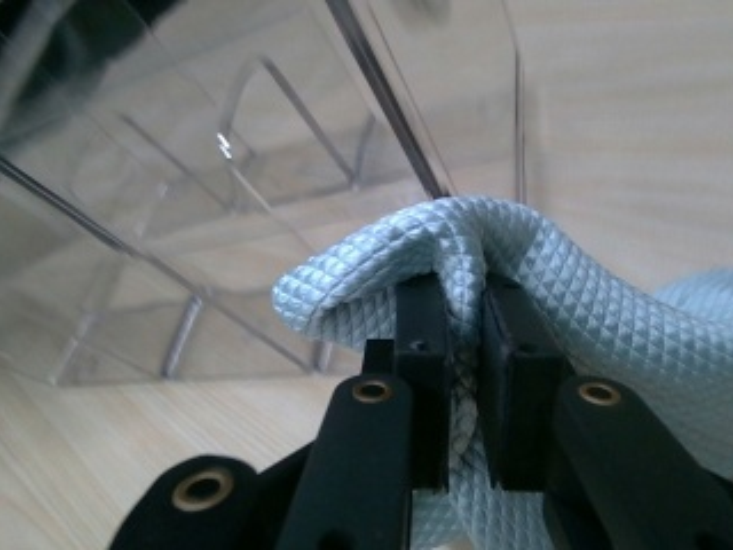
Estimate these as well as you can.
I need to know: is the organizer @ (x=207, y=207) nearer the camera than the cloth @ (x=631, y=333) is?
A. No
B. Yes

A

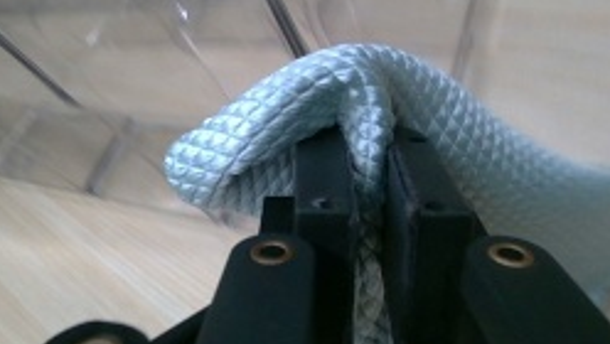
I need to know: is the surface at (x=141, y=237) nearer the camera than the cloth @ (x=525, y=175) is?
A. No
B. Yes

A

